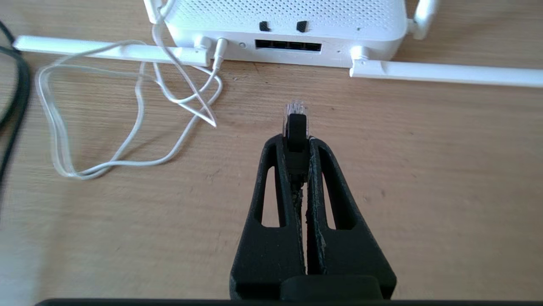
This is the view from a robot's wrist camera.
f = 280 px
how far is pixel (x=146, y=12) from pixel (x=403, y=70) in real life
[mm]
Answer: about 256 millimetres
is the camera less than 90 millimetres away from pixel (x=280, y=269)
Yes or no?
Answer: yes
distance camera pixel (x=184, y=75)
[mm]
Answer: about 231 millimetres
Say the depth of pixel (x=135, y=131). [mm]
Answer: about 220 millimetres
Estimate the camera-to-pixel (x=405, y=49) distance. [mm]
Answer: about 249 millimetres
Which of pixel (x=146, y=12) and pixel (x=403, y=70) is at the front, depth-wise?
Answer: pixel (x=403, y=70)
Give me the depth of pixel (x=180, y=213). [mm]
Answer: about 195 millimetres
